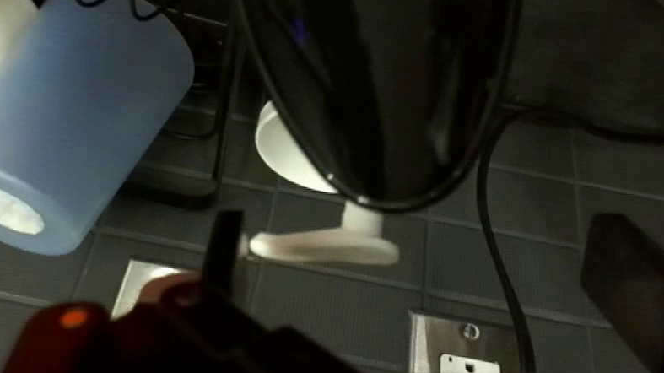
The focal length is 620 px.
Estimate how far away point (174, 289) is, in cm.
11.4
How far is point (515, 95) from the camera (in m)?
0.430
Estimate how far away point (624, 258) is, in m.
0.142
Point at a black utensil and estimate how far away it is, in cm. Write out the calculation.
Pixel: (379, 49)
Opposite edges: (247, 38), (515, 38)
Span in pixels = 515 - 247 = 268 px
Actual span: about 4.9 cm
Depth = focal length * actual span / span in pixels = 620 * 4.9 / 268 = 11.3 cm
